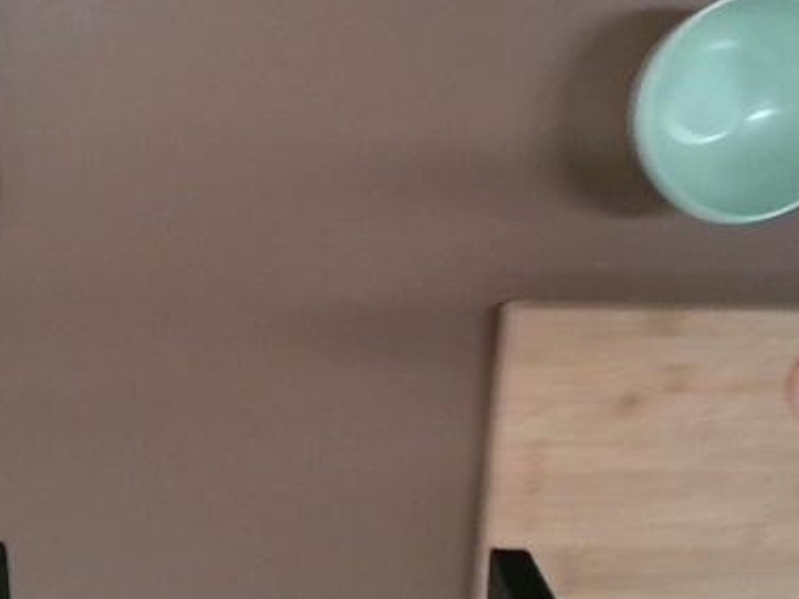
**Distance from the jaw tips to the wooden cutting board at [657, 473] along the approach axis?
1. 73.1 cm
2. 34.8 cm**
2. 34.8 cm

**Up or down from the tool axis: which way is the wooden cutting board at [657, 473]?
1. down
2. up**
1. down

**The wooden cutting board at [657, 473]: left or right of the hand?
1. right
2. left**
1. right

